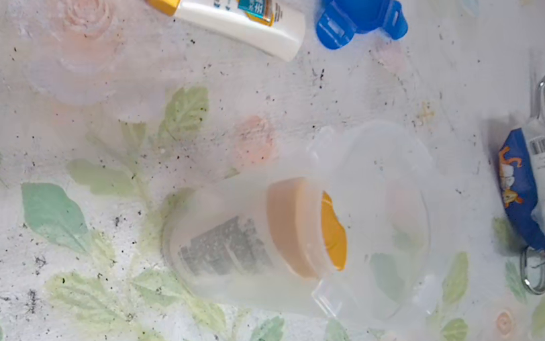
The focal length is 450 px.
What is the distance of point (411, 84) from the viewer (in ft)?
1.597

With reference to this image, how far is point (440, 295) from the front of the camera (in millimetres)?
462

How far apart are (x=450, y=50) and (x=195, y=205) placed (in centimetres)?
34.5

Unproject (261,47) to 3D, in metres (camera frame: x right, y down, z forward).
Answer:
(-0.013, -0.083, 0.363)

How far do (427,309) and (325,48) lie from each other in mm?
228

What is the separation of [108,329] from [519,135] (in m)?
0.427

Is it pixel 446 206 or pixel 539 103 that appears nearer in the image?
pixel 446 206

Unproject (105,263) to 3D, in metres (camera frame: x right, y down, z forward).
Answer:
(-0.101, 0.053, 0.261)

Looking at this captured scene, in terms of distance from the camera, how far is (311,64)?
410 millimetres

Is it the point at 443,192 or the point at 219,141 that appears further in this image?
the point at 443,192

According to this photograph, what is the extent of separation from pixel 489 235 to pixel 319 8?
10.57 inches

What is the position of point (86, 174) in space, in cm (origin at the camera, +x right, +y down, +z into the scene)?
(-11.4, 0.0, 26.4)

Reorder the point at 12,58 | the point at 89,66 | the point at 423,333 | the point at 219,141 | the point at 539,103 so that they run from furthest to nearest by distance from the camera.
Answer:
1. the point at 539,103
2. the point at 423,333
3. the point at 219,141
4. the point at 89,66
5. the point at 12,58

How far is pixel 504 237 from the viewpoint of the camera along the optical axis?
53.9 centimetres

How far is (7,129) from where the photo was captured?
237 millimetres

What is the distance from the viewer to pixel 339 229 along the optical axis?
21.6 cm

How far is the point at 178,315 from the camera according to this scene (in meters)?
0.287

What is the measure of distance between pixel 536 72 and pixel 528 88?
0.027m

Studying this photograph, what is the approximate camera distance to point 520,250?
21.76 inches

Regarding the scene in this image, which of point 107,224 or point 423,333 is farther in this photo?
point 423,333

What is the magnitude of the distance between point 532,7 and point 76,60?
0.544m

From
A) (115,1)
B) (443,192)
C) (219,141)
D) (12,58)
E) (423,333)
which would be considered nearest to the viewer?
(12,58)

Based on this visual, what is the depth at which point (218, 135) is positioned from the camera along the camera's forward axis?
337mm
